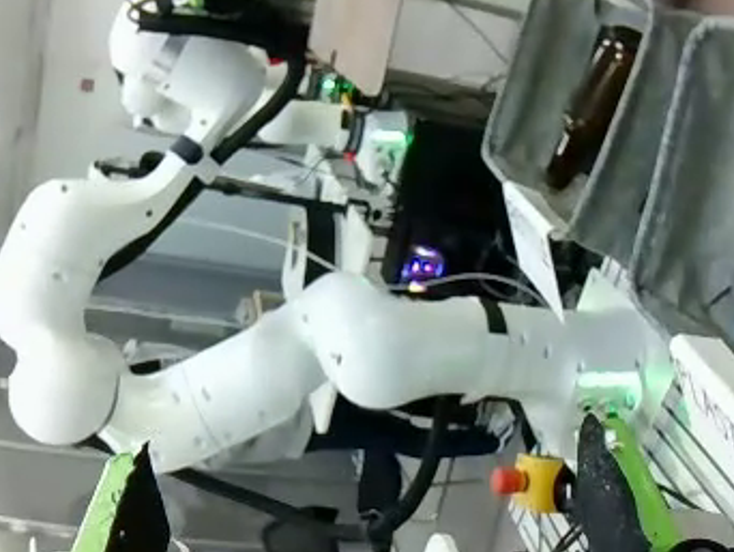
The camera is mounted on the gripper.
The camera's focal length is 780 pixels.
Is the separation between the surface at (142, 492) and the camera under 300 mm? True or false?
true
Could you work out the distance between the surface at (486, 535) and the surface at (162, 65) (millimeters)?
2258
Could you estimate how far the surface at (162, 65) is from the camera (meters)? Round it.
0.76
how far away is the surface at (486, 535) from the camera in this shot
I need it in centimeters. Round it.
262
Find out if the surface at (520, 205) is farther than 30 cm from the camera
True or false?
true
